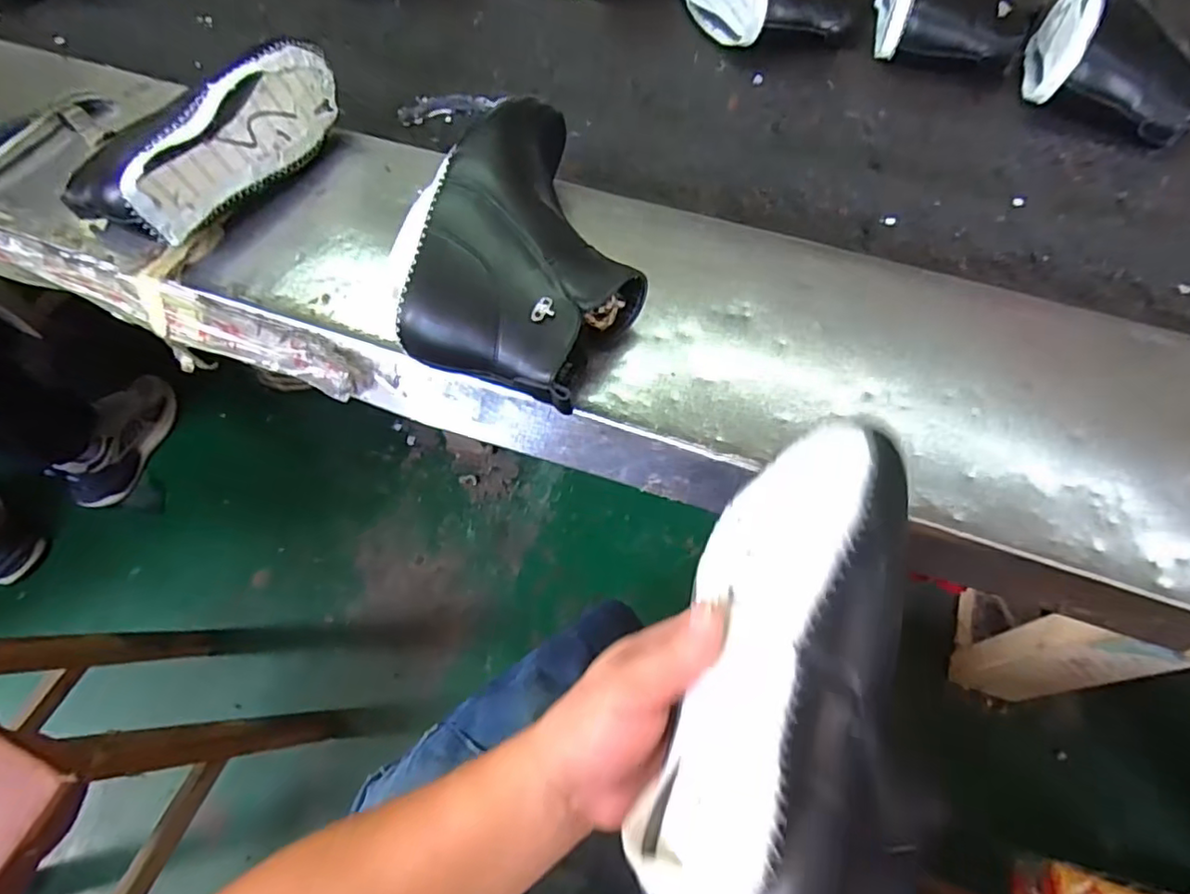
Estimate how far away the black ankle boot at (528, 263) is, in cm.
45.9
